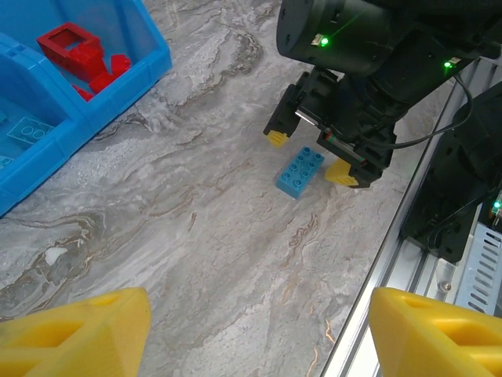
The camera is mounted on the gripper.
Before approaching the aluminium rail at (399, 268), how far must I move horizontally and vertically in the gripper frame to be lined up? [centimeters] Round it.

Right 16cm; down 16cm

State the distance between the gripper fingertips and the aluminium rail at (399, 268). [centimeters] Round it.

30cm

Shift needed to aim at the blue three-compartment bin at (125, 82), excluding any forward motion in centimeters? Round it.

Left 17cm; up 3cm

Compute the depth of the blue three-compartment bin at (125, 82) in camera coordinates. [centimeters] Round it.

38cm

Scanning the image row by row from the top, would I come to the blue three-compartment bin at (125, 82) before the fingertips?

Yes

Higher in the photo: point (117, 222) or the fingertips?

Point (117, 222)

